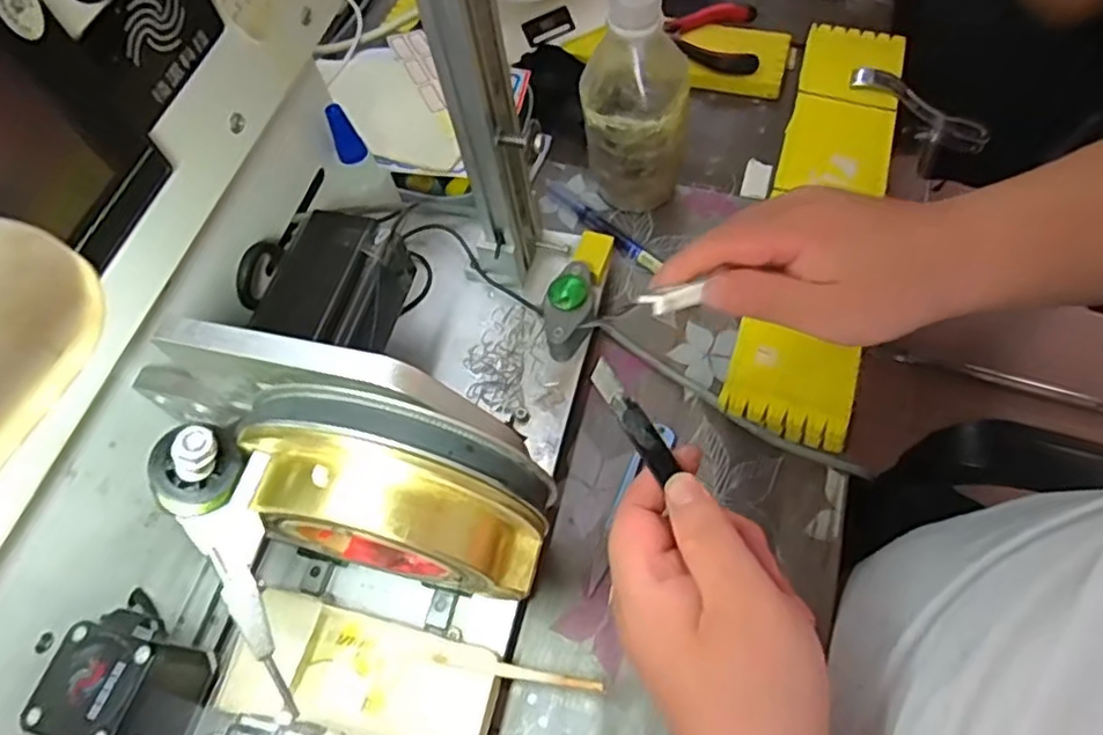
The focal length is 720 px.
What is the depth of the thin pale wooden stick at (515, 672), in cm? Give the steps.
Endpoints: (431, 652), (603, 691)
Physical size ≈ 8.3 cm
Size in the image = √((603 − 431)² + (691 − 652)²) = 176 px
Depth = focal length × physical size / size in the image = 720 × 8.3 / 176 = 34.0 cm
